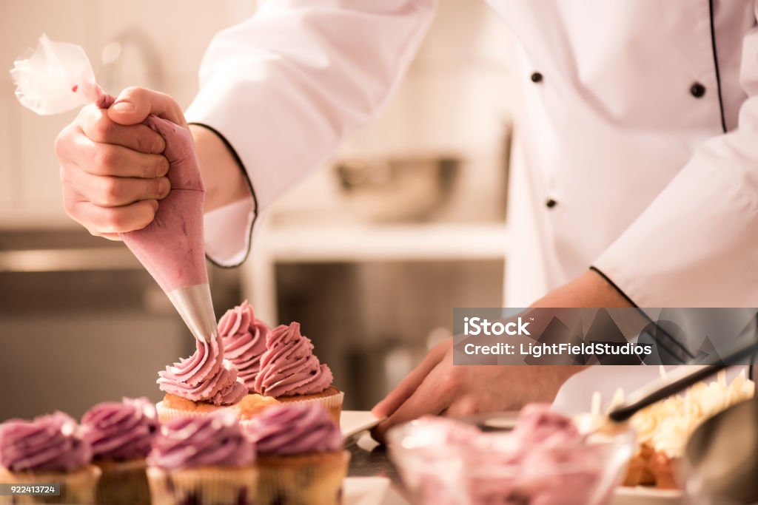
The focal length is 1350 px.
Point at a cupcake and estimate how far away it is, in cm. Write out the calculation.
Location: (295, 373)
Edges: (266, 339), (339, 421)
Size in the image = √((339 - 266)² + (421 - 339)²) = 110 px
Actual size ≈ 9.5 cm
Depth = focal length × actual size / size in the image = 1350 × 9.5 / 110 = 116.6 cm
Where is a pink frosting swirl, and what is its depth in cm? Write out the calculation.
Location: (201, 443)
Edges: (152, 446), (249, 440)
Size in the image = √((249 - 152)² + (446 - 440)²) = 97 px
Actual size ≈ 6.2 cm
Depth = focal length × actual size / size in the image = 1350 × 6.2 / 97 = 86.3 cm
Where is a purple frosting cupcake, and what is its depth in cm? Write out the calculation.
Location: (294, 431)
Edges: (247, 430), (341, 432)
Size in the image = √((341 - 247)² + (432 - 430)²) = 94 px
Actual size ≈ 6.2 cm
Depth = focal length × actual size / size in the image = 1350 × 6.2 / 94 = 89.0 cm
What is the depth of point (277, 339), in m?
1.174
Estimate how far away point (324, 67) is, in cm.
139.2
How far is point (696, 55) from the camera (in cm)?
130.0
